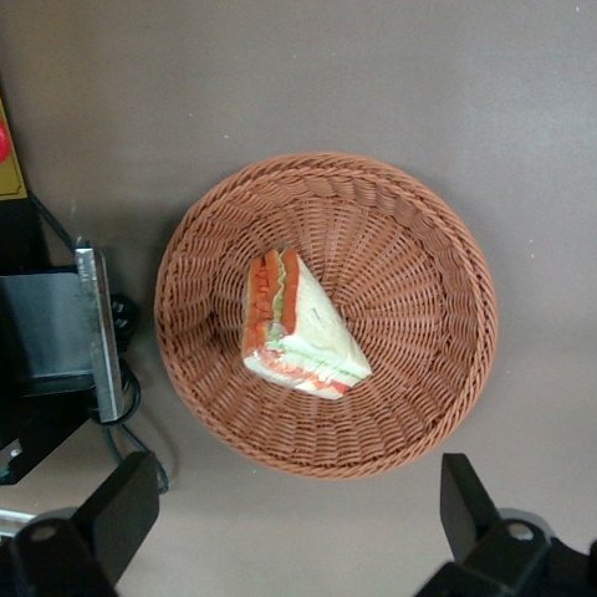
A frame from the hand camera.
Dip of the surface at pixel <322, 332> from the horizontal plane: 82°
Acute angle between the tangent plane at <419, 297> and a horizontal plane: 7°
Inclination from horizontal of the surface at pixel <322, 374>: 53°
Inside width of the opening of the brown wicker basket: 11 inches
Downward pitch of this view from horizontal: 71°
